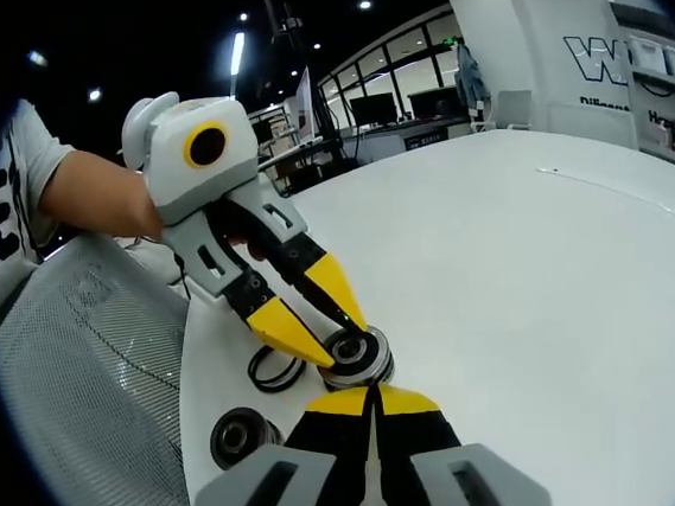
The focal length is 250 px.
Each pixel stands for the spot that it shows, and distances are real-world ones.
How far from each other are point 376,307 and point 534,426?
0.133 meters

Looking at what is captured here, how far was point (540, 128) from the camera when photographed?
54.23 inches

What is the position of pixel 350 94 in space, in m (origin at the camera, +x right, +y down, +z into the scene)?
(0.174, -3.080, 4.170)

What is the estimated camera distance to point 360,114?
2346 millimetres

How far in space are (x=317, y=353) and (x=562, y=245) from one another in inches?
8.57

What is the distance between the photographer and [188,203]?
132 mm

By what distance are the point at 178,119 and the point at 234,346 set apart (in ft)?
0.581

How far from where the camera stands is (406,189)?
40.0 centimetres

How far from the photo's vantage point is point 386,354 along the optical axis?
0.122 meters

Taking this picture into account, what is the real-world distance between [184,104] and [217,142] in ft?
0.134

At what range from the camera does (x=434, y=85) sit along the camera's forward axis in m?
2.865

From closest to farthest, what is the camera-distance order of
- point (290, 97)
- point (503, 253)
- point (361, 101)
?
point (503, 253)
point (361, 101)
point (290, 97)

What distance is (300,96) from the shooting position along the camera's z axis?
2.621 feet

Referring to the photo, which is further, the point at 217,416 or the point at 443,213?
the point at 443,213

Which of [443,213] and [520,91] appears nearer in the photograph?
[443,213]

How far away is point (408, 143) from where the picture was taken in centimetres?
194.4

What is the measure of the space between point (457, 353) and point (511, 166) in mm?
418

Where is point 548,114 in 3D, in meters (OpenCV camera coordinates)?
(1.637, -1.174, 1.243)

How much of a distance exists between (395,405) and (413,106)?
3357 mm

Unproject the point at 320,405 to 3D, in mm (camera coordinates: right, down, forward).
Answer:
(-8, 60, 87)

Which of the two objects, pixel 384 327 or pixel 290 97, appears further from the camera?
pixel 290 97

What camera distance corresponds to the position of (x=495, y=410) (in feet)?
0.273

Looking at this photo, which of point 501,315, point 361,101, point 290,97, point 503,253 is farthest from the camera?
point 290,97
